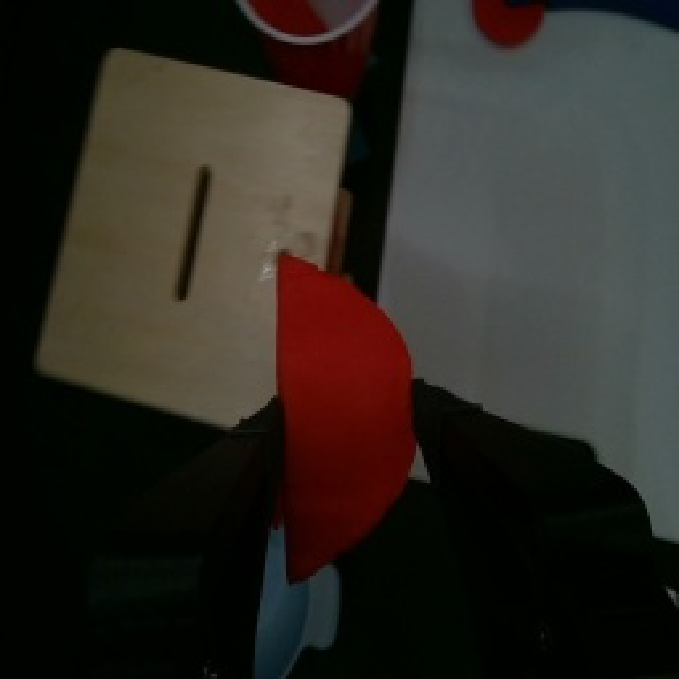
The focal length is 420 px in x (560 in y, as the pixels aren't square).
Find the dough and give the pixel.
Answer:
[340,399]

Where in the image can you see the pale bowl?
(287,606)

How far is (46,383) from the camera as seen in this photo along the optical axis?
340mm
